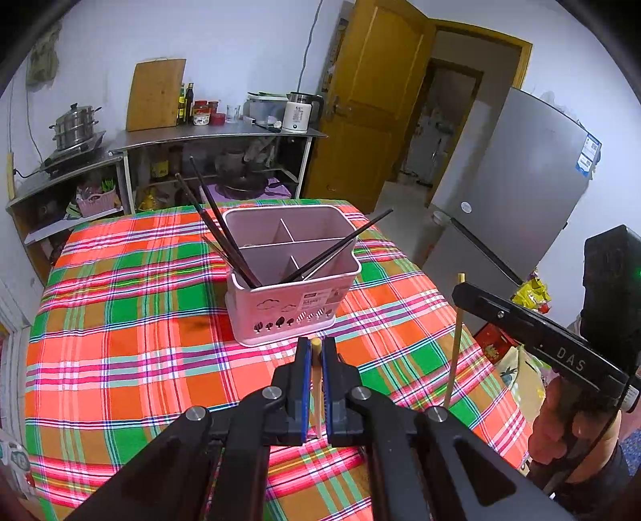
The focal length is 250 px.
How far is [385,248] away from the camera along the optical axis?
20.42 inches

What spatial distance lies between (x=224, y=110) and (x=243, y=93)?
16.7 cm

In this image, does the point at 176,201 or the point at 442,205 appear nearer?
the point at 176,201

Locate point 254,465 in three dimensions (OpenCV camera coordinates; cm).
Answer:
(-1.7, 5.2, 4.5)

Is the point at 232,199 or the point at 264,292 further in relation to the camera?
the point at 232,199

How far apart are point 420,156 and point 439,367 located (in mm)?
3876

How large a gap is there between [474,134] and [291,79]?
212.1 cm

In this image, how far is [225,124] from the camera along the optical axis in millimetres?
1210

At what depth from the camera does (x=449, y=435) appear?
5.0 centimetres

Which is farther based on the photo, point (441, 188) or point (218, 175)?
point (441, 188)

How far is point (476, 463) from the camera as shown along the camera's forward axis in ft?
0.130

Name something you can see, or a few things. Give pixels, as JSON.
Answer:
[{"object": "pale wooden chopstick", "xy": [318, 397]}]

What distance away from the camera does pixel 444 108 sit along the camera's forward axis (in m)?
2.863

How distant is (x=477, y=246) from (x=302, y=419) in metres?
1.194

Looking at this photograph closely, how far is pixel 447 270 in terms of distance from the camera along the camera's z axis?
3.818 ft

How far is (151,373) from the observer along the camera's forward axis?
0.219m

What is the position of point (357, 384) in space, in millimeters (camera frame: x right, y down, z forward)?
(14, 46, 82)

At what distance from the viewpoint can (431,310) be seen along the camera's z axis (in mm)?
412
